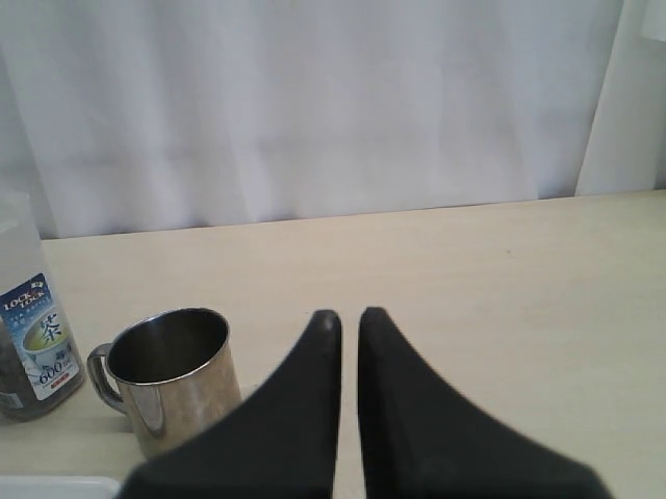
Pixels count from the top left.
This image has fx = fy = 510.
Question: checking depth order, point [368, 292] or point [178, 415] nearer the camera?
Answer: point [178, 415]

Question: Which is nearest the camera out of point [592, 25] and point [210, 373]?
Answer: point [210, 373]

Question: Give me the depth of point [347, 101]. Roughly is fine.
Answer: 0.64 meters

Question: How far apart, point to point, are point [592, 25] and point [347, 101]? Roughly is fine.
Answer: 0.30 meters

Question: distance from camera to point [260, 294]? Roughly is fine.
Answer: 0.55 meters

Question: Determine whether point [402, 154] is positioned at a distance of less than 0.4 meters from the camera. Reply YES or NO.
Answer: NO

Question: For the log: distance between point [178, 415] and point [210, 373]? Roughly is fine.
Answer: 0.03 meters

